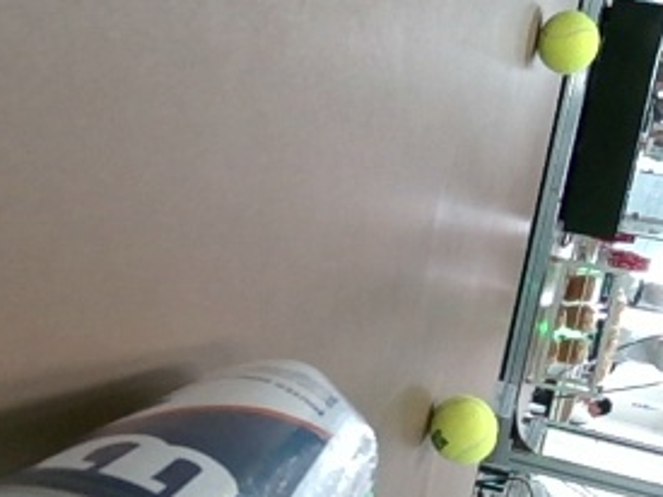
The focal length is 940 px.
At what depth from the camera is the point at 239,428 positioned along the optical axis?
0.640 ft

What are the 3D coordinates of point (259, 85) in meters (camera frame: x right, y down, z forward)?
(-0.026, -0.057, 0.341)

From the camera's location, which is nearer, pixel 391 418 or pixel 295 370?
pixel 295 370

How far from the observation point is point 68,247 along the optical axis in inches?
9.39

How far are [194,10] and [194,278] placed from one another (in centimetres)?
8.5

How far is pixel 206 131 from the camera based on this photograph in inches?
12.00

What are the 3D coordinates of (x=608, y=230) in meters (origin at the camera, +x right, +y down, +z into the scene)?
(0.592, -0.034, 2.021)

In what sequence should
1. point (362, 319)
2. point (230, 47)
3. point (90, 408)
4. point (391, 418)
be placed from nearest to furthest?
point (90, 408) → point (230, 47) → point (362, 319) → point (391, 418)

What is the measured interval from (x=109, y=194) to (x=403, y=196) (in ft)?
1.19

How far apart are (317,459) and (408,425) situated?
0.60 meters

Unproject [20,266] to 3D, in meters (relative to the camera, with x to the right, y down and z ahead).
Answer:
(-0.073, 0.005, 0.219)

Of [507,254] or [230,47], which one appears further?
[507,254]

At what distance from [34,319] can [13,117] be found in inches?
1.97

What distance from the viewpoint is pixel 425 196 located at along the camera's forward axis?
66.7 cm

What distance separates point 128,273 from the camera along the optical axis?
0.27 metres

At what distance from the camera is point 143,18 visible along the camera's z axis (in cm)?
25.5

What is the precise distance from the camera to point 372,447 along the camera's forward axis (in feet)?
0.89

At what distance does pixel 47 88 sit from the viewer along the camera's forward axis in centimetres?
21.9

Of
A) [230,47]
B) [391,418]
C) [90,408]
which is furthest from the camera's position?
[391,418]

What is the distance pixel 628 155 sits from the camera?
1971mm

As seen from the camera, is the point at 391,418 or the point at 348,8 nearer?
the point at 348,8
